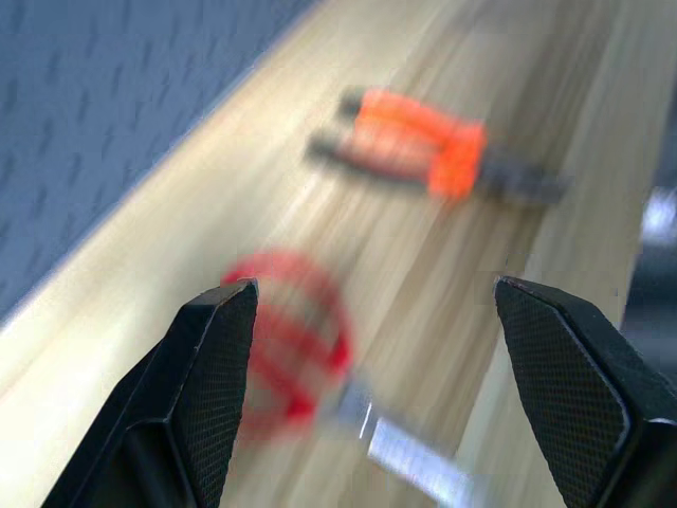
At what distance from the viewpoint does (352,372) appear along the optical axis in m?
0.212

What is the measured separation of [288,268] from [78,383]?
122 millimetres

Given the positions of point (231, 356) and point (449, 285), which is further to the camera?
point (449, 285)

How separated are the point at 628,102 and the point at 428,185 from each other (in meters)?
0.174

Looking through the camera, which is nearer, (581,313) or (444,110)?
(581,313)

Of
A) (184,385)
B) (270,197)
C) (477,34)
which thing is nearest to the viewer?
(184,385)

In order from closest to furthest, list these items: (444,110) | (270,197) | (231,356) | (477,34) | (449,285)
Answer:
(231,356) → (449,285) → (270,197) → (444,110) → (477,34)

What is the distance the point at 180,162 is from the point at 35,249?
0.100 metres

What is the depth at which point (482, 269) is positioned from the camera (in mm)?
241

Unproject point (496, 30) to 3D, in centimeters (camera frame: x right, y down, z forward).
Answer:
(13.4, -19.0, 34.8)

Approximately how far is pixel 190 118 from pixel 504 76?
0.777 feet

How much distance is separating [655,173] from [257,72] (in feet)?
0.962

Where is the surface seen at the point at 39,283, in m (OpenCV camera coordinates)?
(-0.173, 0.016, 0.241)

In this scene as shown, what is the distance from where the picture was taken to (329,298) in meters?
0.232

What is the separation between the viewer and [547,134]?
28.9cm

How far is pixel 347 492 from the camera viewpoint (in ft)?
0.613

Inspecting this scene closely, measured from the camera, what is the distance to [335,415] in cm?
20.2

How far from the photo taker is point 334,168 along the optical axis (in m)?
0.277

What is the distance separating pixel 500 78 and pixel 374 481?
0.959 ft

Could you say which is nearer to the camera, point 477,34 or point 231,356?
point 231,356

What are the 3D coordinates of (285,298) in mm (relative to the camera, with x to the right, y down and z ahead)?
(-29, 24, 233)

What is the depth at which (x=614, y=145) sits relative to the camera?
284 mm

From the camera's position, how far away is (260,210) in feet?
0.859
